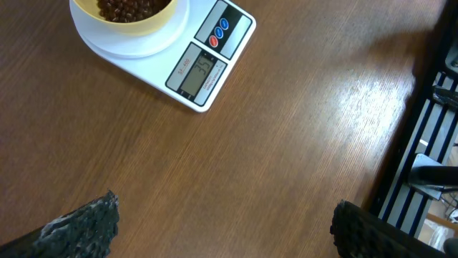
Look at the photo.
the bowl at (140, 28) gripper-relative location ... left: 96 mm, up: 61 mm, forward: 202 mm
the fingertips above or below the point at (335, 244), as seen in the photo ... above
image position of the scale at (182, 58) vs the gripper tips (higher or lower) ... higher
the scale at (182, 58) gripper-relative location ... left: 60 mm, up: 23 mm, forward: 235 mm
